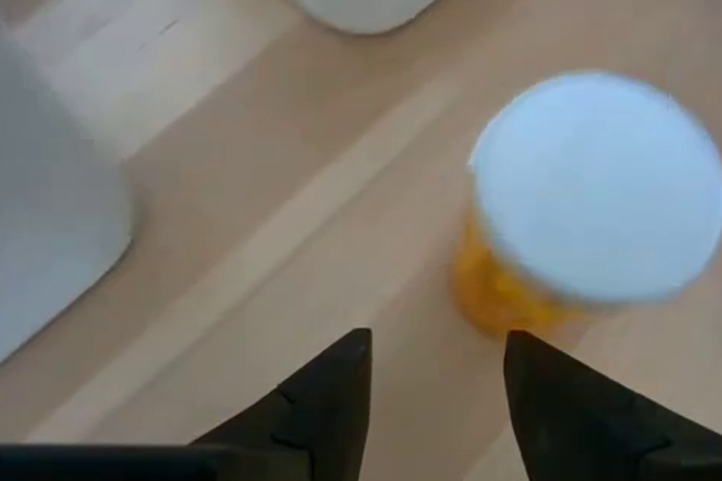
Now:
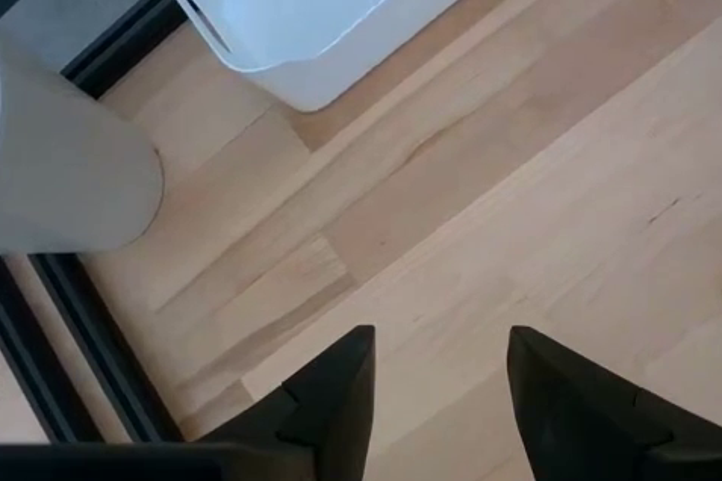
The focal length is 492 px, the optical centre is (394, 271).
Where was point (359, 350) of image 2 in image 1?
on the gripper
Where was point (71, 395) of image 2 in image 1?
out of view
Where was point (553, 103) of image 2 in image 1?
out of view
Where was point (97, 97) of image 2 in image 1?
out of view
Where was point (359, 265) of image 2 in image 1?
out of view
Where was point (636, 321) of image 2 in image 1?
out of view
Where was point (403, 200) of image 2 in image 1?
out of view
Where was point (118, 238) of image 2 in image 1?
out of view
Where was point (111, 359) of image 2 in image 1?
out of view
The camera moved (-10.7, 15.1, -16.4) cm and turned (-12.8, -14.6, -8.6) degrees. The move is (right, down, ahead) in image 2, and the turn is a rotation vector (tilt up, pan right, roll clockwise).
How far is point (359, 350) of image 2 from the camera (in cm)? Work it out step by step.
In image 1: it moves with the camera, so can't triangulate
Depth ≈ 9.3 cm
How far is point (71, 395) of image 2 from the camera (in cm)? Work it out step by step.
In image 1: out of view, so can't triangulate
Depth ≈ 34.9 cm
